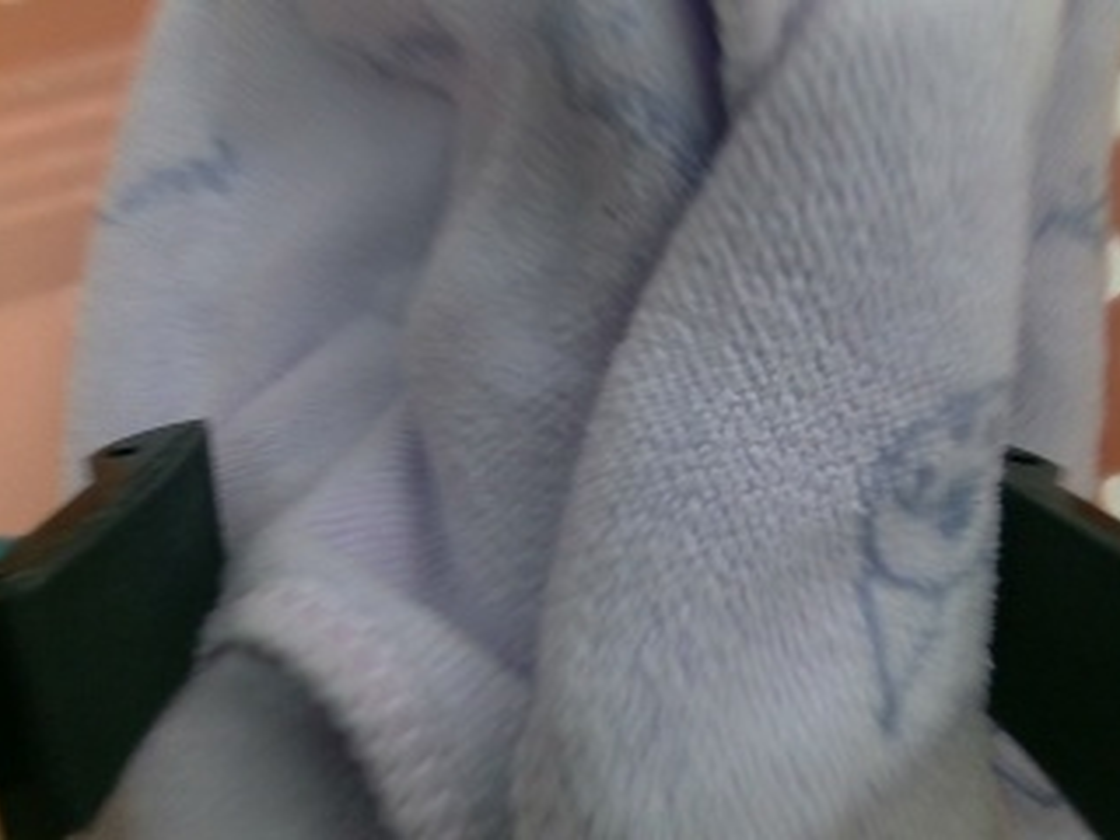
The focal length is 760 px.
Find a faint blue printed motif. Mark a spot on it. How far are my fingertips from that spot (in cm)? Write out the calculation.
Where the fingertips would meet: at (544, 470), depth: about 11.4 cm
Faint blue printed motif: at (194, 176), depth: about 12.0 cm
Forward = object depth - fingertip depth = 12.0 - 11.4 = 0.6 cm
Right of the fingertips: about -5.5 cm
Down from the fingertips: about -4.6 cm
Straight-line distance = sqrt(forward^2 + right^2 + down^2) = sqrt(0.6^2 + (-5.5)^2 + (-4.6)^2) = 7.2 cm
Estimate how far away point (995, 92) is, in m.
0.062
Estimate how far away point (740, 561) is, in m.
0.066
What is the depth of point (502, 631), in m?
0.084
